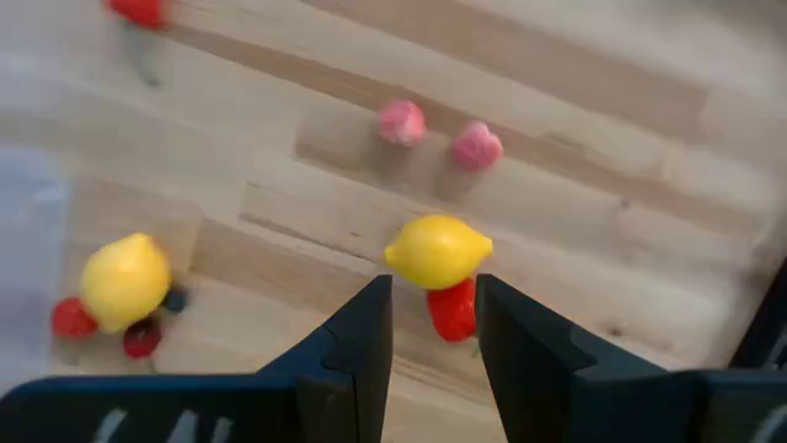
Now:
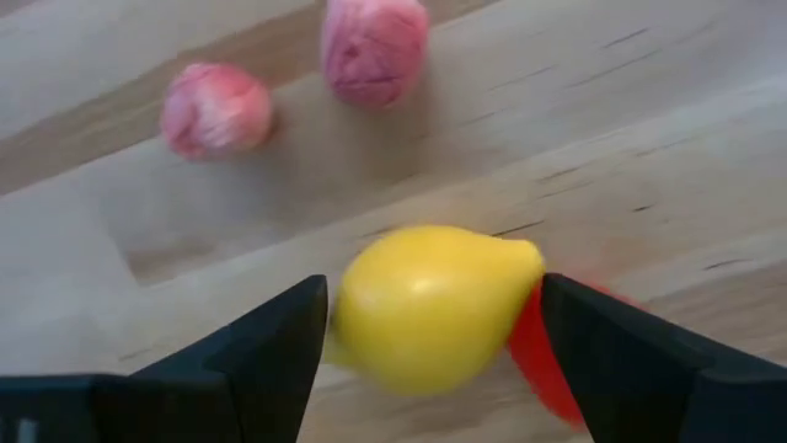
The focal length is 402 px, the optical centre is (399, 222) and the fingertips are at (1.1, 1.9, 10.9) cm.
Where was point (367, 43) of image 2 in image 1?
[479, 148]
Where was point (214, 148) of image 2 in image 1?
[401, 140]
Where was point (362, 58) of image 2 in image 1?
[474, 151]
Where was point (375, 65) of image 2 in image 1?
[475, 156]
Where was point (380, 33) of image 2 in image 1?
[485, 149]
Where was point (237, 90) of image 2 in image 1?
[421, 124]
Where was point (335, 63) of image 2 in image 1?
[463, 145]
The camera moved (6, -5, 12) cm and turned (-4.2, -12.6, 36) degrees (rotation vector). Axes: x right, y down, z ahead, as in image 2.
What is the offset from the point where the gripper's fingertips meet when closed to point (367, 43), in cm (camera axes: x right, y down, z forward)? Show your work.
Match in image 1: (479, 148)
Lens distortion: small
With the camera's turn undone = (479, 148) rotated by (4.2, 12.6, -36) degrees = (498, 50)
Parallax in x = 498 - 367 = 131 px
Pixels from centre = 498 - 399 = 99 px
Depth = (focal length * move right - pixels from centre * move ahead) / parallax = (402 * 6 - 99 * 12) / 131 = (2412 - 1188) / 131 = 1224 / 131 = 9.3 cm
Right of the camera = (x - centre x) * depth / focal length = (367 - 399) * 9.3 / 402 = -0.7 cm
Down from the camera = (y - centre y) * depth / focal length = (43 - 222) * 9.3 / 402 = -4.1 cm
From the fingertips = (right, down, depth) - fingertips = (-0.7, -4.1, 9.3) - (1.1, 1.9, 10.9) = (-1.8, -6.0, -1.6) cm
Between the fingers? no
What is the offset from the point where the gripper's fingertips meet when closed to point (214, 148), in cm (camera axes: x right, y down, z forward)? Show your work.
Match in image 1: (401, 140)
Lens distortion: small
With the camera's turn undone = (401, 140) rotated by (4.2, 12.6, -36) degrees = (426, 97)
Parallax in x = 426 - 214 = 212 px
Pixels from centre = 426 - 399 = 27 px
Depth = (focal length * move right - pixels from centre * move ahead) / parallax = (402 * 6 - 27 * 12) / 212 = (2412 - 324) / 212 = 2088 / 212 = 9.8 cm
Right of the camera = (x - centre x) * depth / focal length = (214 - 399) * 9.8 / 402 = -4.5 cm
Down from the camera = (y - centre y) * depth / focal length = (148 - 222) * 9.8 / 402 = -1.8 cm
From the fingertips = (right, down, depth) - fingertips = (-4.5, -1.8, 9.8) - (1.1, 1.9, 10.9) = (-5.6, -3.7, -1.1) cm
Between the fingers? no
